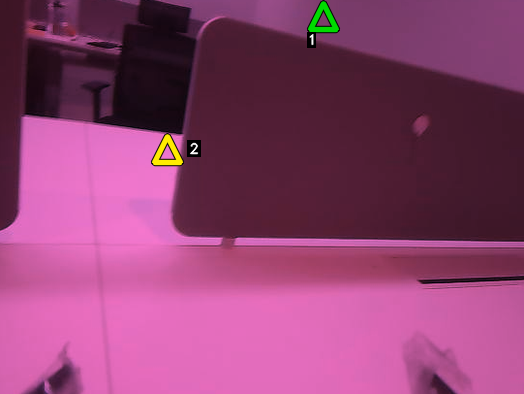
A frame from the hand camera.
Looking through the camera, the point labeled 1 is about 120.5 inches away.
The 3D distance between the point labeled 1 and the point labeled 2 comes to 89.4 inches.
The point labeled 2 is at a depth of 47.6 inches.
